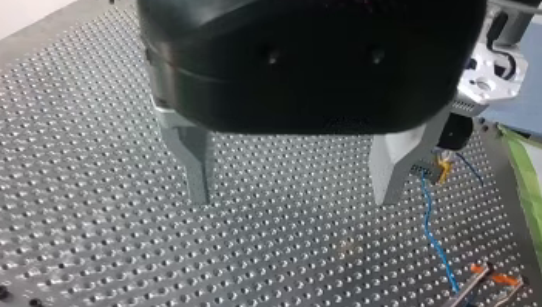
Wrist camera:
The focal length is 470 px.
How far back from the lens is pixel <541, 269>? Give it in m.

0.597 metres

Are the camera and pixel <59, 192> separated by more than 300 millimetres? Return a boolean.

true

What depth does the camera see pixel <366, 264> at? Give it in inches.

20.3 inches

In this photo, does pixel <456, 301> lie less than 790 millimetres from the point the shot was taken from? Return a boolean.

true

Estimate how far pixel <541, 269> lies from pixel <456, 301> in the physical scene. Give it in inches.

13.6 inches

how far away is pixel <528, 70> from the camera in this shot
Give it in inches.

43.8 inches

